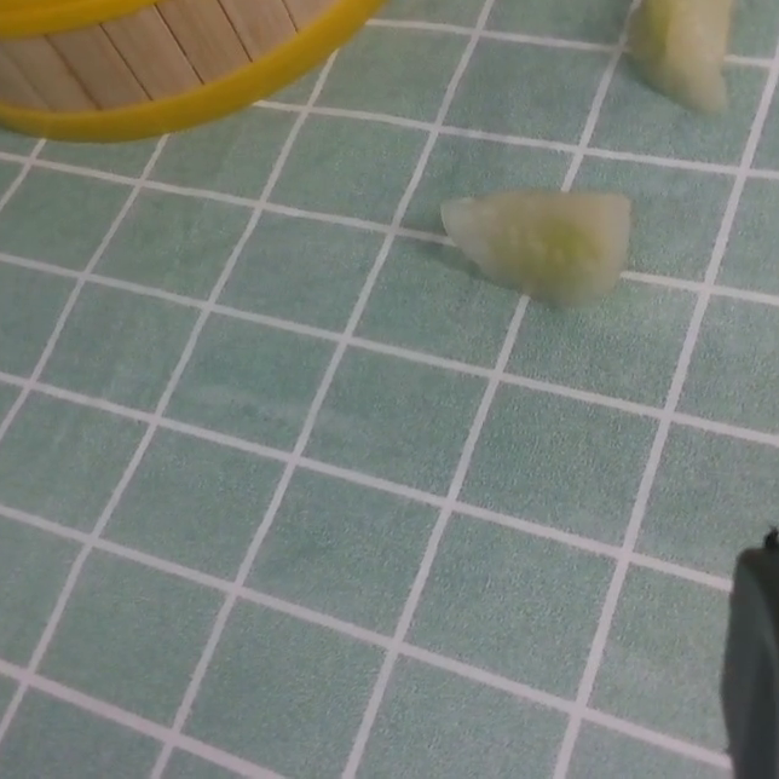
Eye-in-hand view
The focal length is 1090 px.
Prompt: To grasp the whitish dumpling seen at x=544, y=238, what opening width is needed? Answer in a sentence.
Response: Side to side, the width of the whitish dumpling seen at x=544, y=238 is about 3.0cm.

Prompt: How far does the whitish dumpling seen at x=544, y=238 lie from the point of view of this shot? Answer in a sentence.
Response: From the viewpoint of this photo, the whitish dumpling seen at x=544, y=238 is 30.1cm away.

